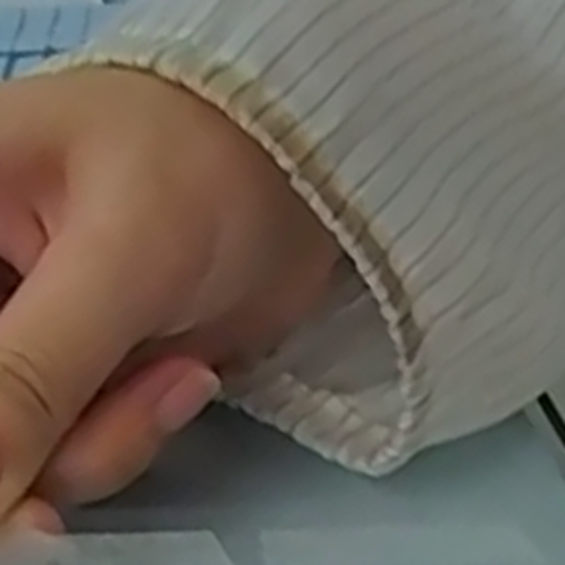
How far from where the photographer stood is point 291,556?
203 millimetres

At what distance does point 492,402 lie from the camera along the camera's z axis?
25.3 cm

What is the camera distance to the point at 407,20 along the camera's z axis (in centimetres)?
25.5

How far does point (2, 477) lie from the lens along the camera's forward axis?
203 mm

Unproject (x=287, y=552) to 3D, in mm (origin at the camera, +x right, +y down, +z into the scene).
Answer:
(1, 41, 204)

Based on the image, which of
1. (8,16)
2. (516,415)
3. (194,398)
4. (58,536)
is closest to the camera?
(58,536)

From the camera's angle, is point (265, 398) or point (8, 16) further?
point (8, 16)

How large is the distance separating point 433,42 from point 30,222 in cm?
8.7

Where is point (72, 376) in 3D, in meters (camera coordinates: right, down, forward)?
(-0.033, 0.015, 0.210)

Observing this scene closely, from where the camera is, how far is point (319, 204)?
0.720 feet

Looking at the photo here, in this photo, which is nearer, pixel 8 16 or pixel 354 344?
pixel 354 344

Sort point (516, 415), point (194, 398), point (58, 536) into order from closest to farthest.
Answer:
point (58, 536)
point (194, 398)
point (516, 415)

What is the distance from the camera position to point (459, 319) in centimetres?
23.6

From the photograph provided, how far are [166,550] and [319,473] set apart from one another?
0.167 ft

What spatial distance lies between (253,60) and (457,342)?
60 millimetres

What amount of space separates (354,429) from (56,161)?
0.08 metres

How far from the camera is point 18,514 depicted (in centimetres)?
20.4

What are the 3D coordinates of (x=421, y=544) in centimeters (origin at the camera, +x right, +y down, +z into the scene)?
(2.2, 4.1, 21.1)

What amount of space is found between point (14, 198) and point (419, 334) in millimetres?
71

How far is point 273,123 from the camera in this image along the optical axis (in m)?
0.22

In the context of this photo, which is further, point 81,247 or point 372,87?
point 372,87

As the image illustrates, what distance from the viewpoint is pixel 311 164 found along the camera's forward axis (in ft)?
0.73

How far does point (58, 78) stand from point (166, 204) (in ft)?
0.12
